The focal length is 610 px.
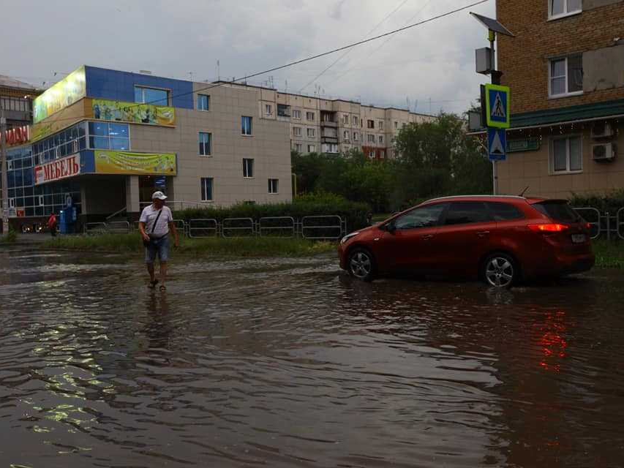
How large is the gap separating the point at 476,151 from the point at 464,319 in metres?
50.0

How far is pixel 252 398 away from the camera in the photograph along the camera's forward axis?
4601 millimetres

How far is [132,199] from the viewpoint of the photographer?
138ft

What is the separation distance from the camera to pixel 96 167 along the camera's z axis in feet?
130

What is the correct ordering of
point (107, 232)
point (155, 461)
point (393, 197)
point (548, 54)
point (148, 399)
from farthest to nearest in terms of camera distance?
point (393, 197), point (107, 232), point (548, 54), point (148, 399), point (155, 461)

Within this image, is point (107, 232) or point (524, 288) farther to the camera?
point (107, 232)

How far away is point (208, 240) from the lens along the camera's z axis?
22.3 m

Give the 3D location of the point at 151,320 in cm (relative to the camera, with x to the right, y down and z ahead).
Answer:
(-213, 115, 807)

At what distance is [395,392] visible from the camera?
4.63m

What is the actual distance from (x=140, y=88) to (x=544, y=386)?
42.1m

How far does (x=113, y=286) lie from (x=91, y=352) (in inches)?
245

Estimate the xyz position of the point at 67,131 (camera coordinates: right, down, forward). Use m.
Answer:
(-16.95, -7.08, 42.45)

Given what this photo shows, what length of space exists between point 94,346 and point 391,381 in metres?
3.42

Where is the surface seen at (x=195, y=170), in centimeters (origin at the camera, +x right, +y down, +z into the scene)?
(-874, -476, 4577)

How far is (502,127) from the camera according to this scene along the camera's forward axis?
14.4m

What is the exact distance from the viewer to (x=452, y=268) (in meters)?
10.5

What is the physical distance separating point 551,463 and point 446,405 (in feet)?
3.59

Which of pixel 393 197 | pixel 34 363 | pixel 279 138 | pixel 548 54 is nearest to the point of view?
pixel 34 363

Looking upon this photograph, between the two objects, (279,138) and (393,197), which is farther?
(393,197)

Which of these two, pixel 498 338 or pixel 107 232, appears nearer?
pixel 498 338

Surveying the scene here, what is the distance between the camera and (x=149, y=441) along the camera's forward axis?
12.5 ft

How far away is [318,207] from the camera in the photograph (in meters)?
22.2

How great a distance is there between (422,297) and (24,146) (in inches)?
1977
